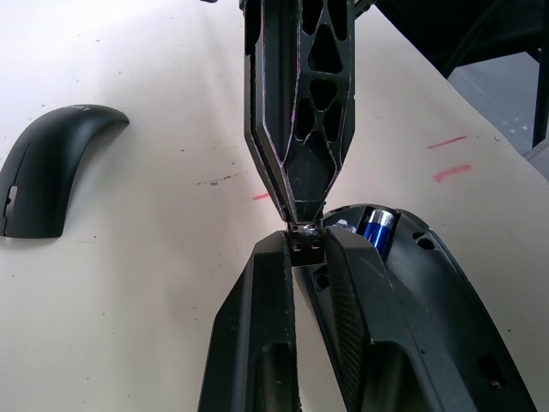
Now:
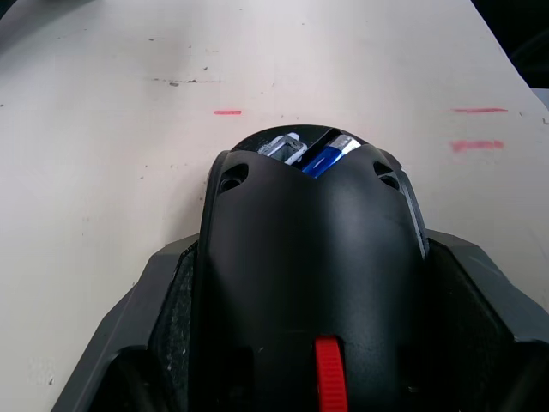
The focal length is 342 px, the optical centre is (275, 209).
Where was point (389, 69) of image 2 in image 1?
[371, 127]
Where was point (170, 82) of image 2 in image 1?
[210, 183]
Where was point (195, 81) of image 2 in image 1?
[228, 176]
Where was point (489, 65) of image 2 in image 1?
[444, 102]
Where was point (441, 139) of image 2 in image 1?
[426, 174]
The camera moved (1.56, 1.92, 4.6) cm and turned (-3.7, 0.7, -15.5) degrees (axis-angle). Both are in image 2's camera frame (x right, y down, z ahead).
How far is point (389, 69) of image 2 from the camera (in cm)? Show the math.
Match in image 1: (371, 127)
Lens distortion: small
With the camera's turn undone = (371, 127) rotated by (3.7, -0.7, 15.5) degrees = (390, 133)
Parallax in y = 133 - 69 = 64 px
Pixels from centre = 133 - 209 = -76 px
Depth = (focal length × move down - pixels from centre × move ahead) / parallax = (342 × 1.92 - (-76) × 4.6) / 64 = (656.64 - (-349.6)) / 64 = 1006.24 / 64 = 15.7 cm
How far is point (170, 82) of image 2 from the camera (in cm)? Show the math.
Match in image 1: (210, 183)
Lens distortion: small
With the camera's turn undone = (210, 183) rotated by (3.7, -0.7, 15.5) degrees = (218, 144)
Parallax in y = 144 - 82 = 62 px
Pixels from centre = 144 - 209 = -65 px
Depth = (focal length × move down - pixels from centre × move ahead) / parallax = (342 × 1.92 - (-65) × 4.6) / 62 = (656.64 - (-299)) / 62 = 955.64 / 62 = 15.4 cm
